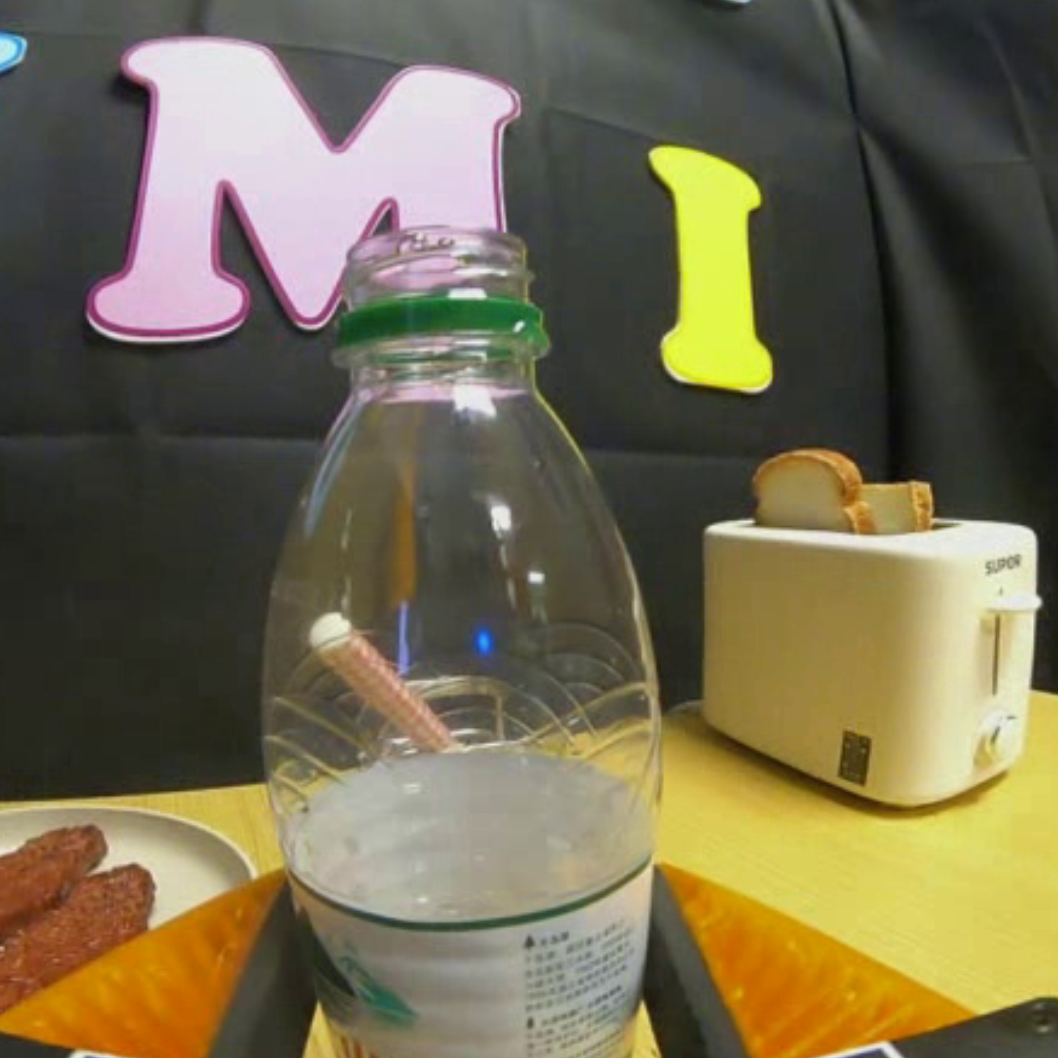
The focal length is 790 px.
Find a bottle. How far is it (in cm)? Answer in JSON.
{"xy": [463, 713], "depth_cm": 9.9}
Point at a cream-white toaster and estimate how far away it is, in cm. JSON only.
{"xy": [872, 628], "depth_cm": 36.2}
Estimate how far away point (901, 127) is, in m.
0.877
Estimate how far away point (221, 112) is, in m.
0.481
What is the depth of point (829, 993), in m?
0.089
